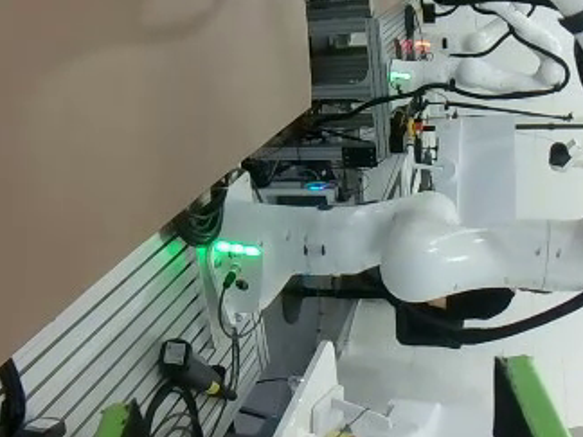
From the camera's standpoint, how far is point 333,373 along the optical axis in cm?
142.3

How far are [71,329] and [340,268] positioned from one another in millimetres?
460

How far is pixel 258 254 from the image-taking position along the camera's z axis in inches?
41.10

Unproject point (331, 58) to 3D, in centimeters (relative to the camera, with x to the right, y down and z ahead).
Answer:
(19.2, -76.2, 303.8)

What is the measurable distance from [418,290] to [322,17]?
2.28 meters

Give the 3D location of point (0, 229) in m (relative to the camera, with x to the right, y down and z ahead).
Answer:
(-0.210, 0.009, 0.440)

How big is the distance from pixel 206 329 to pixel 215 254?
0.14 metres

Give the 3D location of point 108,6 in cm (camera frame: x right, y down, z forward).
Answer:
(-16.5, -18.9, 54.8)

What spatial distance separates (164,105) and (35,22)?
0.21 m

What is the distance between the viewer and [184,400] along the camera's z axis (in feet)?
3.27

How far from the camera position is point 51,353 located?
0.70 metres

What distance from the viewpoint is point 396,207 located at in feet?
3.40

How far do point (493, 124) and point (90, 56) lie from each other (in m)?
3.06

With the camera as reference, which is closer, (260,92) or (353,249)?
(260,92)

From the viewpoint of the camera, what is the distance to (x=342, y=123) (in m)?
2.98

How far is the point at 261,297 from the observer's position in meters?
1.11

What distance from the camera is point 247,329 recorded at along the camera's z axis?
1.16 meters

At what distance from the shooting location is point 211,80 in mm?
756

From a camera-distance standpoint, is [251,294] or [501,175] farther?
[501,175]

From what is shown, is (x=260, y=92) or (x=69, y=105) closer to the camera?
(x=69, y=105)

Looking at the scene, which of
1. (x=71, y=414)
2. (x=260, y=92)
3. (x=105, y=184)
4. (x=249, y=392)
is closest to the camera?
(x=105, y=184)

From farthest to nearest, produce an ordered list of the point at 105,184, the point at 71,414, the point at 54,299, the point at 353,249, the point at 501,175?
the point at 501,175, the point at 353,249, the point at 71,414, the point at 105,184, the point at 54,299

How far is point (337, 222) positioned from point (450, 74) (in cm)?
201.2
